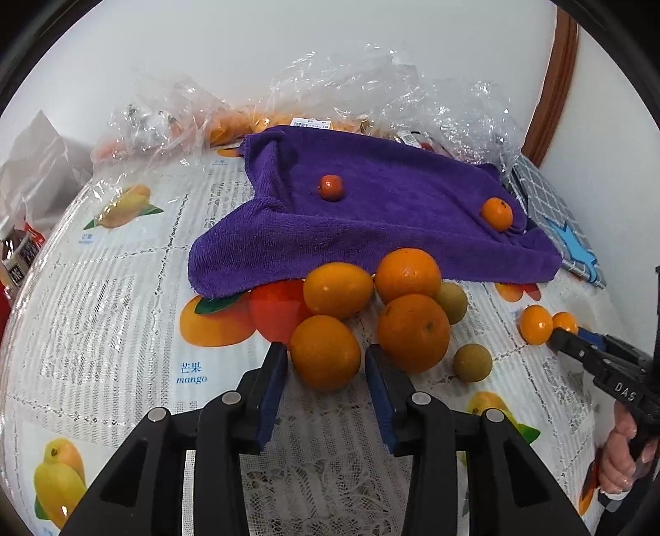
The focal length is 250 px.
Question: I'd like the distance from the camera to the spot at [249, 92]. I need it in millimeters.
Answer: 310 millimeters.

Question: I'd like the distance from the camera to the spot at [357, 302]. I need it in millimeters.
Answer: 134 millimeters.

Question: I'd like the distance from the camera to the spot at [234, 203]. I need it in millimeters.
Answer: 204 millimeters.

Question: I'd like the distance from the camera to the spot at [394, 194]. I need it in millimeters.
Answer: 254 millimeters.

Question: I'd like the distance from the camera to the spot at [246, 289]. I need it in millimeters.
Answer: 146 millimeters.

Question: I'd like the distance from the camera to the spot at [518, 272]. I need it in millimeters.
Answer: 192 millimeters.

